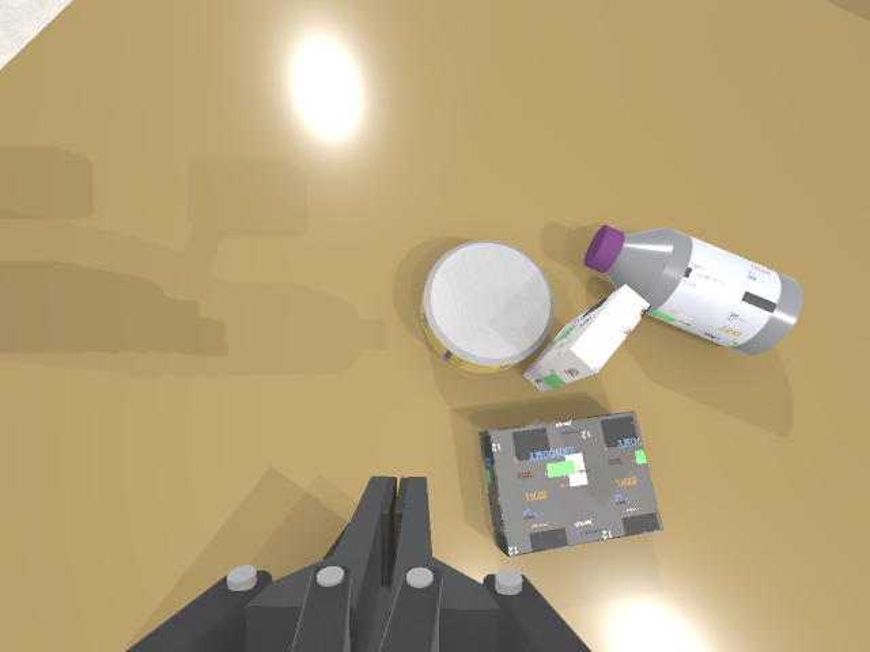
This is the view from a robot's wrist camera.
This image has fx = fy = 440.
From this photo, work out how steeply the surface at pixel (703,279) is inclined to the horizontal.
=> 20°
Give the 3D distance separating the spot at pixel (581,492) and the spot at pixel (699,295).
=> 14.3 cm
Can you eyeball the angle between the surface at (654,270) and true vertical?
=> 45°
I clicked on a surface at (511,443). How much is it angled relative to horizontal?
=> 0°
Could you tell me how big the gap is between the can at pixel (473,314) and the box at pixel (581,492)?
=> 3.7 cm
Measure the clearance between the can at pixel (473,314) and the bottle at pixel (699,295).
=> 3.3 cm
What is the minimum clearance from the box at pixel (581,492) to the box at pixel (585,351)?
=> 2.0 cm
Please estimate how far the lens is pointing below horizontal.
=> 74°
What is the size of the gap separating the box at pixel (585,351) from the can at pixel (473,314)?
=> 0.7 cm
